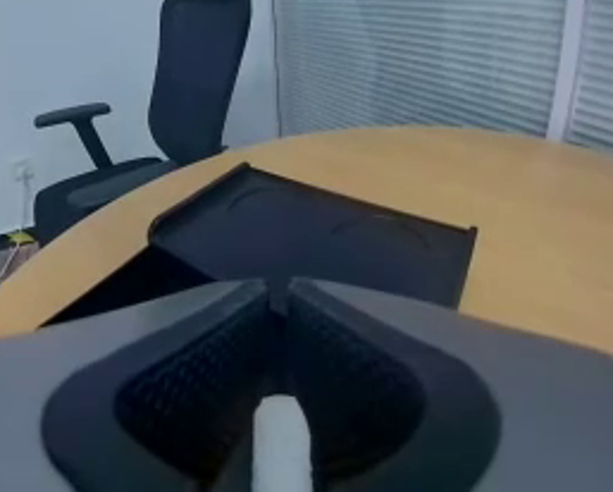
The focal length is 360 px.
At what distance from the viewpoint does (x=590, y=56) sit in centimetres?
49.3

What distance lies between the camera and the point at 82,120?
0.986 m

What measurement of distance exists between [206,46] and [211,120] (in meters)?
0.202

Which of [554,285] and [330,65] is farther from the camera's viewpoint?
[330,65]

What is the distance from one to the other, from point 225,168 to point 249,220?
0.240 meters

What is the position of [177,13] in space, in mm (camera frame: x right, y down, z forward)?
(-393, -674, 877)

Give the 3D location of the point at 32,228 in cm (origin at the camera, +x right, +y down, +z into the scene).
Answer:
(-124.5, 0.5, 144.4)

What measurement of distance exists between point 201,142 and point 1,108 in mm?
966

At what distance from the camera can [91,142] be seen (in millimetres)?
1050

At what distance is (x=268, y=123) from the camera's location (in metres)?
1.533

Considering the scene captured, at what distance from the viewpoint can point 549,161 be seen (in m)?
0.539

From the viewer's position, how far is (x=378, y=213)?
0.322m

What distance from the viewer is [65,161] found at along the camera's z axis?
4.354 ft

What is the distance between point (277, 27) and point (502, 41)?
937mm

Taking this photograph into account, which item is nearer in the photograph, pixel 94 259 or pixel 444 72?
pixel 94 259

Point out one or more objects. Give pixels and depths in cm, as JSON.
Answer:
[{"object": "black box", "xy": [318, 228], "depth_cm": 31.5}]

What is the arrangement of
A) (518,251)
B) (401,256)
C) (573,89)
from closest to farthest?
(401,256), (518,251), (573,89)

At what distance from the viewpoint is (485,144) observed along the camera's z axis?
23.40 inches
